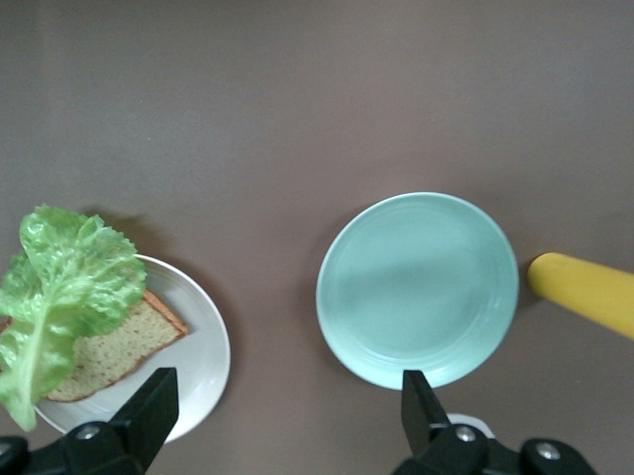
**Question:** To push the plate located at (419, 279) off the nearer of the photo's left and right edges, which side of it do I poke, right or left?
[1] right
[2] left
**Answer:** 2

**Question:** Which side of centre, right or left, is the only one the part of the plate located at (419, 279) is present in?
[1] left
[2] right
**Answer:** 2

